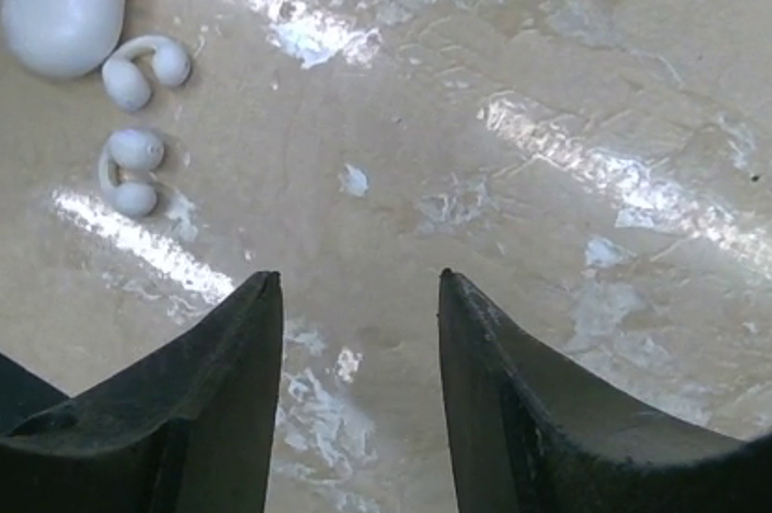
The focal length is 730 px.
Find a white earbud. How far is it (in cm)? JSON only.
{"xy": [123, 78], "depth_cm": 22.8}
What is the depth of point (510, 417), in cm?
7.6
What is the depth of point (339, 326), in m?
0.227
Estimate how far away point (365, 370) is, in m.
0.225
